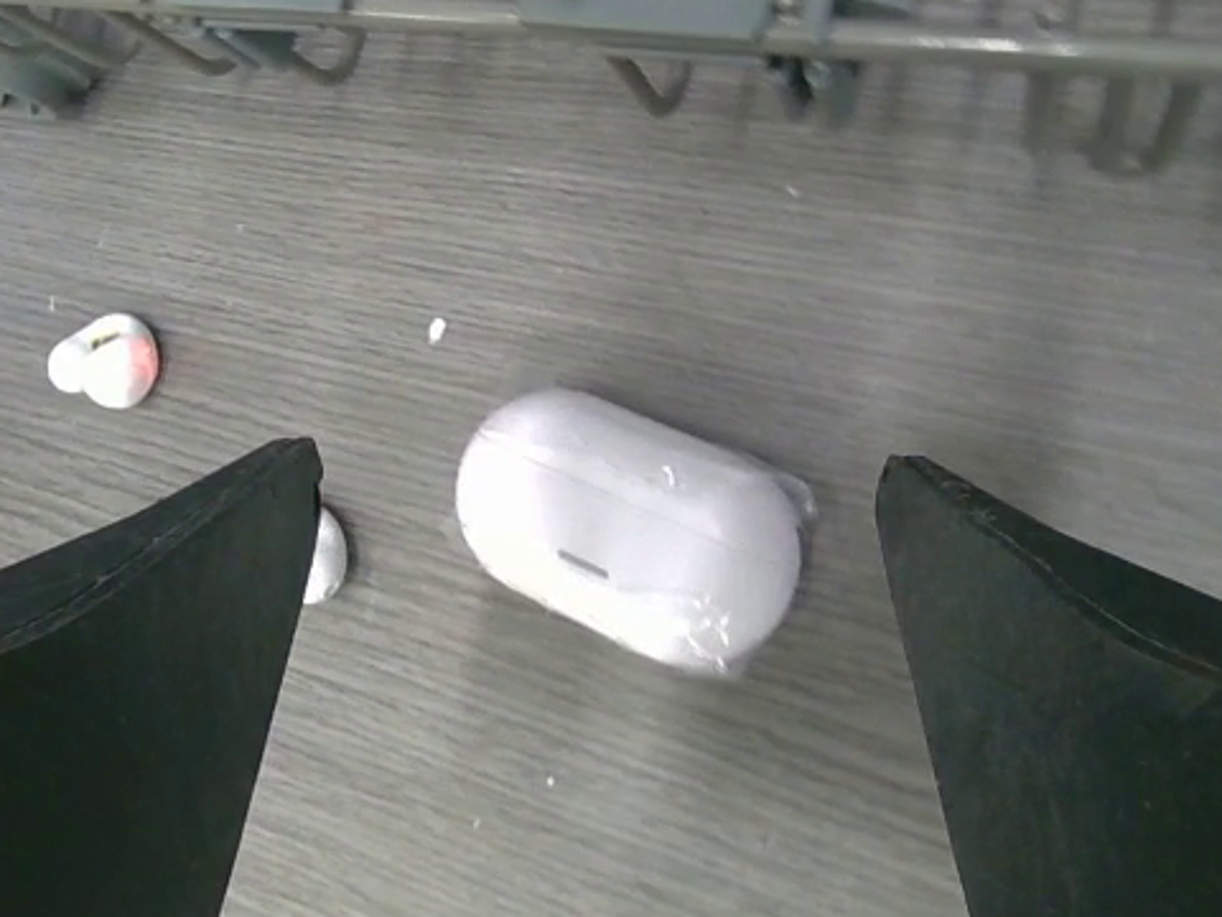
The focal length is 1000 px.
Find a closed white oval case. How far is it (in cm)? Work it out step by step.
Position in the image: (630, 528)
Opposite edges: (461, 464), (795, 596)
Span in the image = √((795 − 461)² + (596 − 464)²) = 359 px
True span ≈ 6.6 cm
Distance from the camera = focal length × true span ÷ span in the image = 1000 × 6.6 ÷ 359 = 18.4 cm
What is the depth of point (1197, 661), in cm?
7.3
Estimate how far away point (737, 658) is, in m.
0.172
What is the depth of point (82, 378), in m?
0.236
